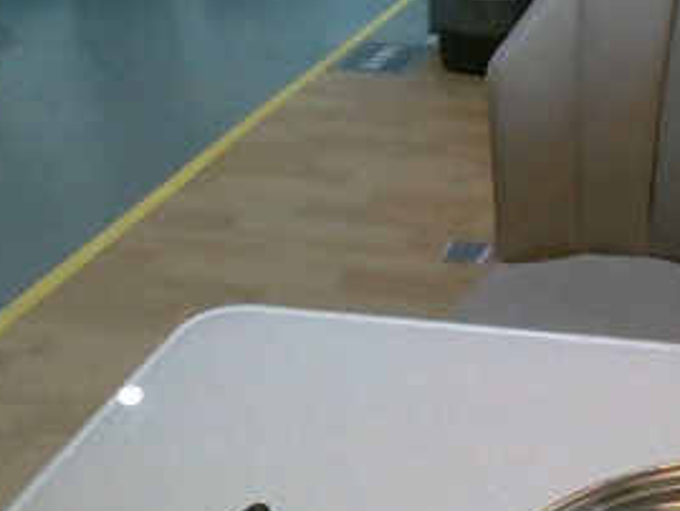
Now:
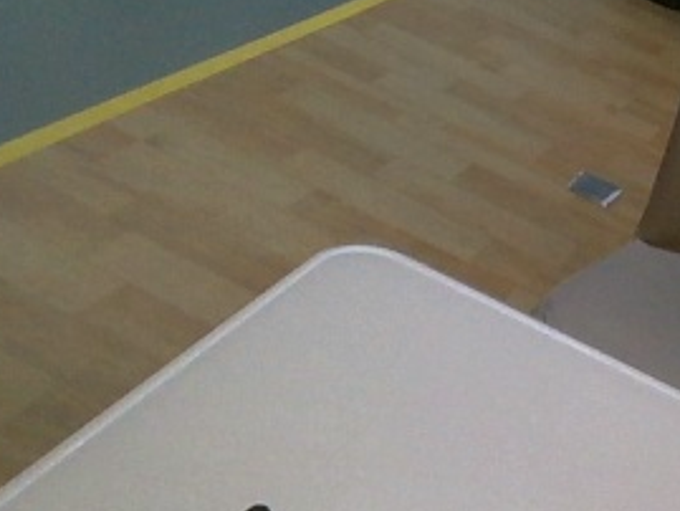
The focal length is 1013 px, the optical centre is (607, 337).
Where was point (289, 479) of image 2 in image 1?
[195, 496]
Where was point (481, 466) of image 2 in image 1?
[364, 437]
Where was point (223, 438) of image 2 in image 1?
[128, 484]
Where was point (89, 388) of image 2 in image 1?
out of view
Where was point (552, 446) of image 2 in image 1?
[424, 404]
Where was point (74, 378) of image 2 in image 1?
out of view
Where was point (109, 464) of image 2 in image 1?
out of view
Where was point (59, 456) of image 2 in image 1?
out of view
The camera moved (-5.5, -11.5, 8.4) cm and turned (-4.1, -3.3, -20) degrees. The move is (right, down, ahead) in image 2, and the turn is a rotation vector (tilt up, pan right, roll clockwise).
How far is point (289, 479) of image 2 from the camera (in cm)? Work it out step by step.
Match in image 1: (195, 496)
Lens distortion: small
Without the rotation = (195, 496) rotated by (4.1, 3.3, 20) degrees = (246, 285)
Shift in y = 285 - 479 = -194 px
Pixels from centre = 285 - 337 = -52 px
Depth = (focal length * move down - pixels from centre * move ahead) / shift = (1013 * (-11.5) - (-52) * 8.4) / (-194) = (-11649.5 - (-436.8)) / (-194) = -11212.7 / (-194) = 57.8 cm
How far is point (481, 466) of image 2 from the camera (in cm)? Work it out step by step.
Match in image 1: (364, 437)
Lens distortion: small
Without the rotation = (364, 437) rotated by (4.1, 3.3, 20) degrees = (417, 287)
Shift in y = 287 - 466 = -179 px
Pixels from centre = 287 - 337 = -50 px
Depth = (focal length * move down - pixels from centre * move ahead) / shift = (1013 * (-11.5) - (-50) * 8.4) / (-179) = (-11649.5 - (-420)) / (-179) = -11229.5 / (-179) = 62.7 cm
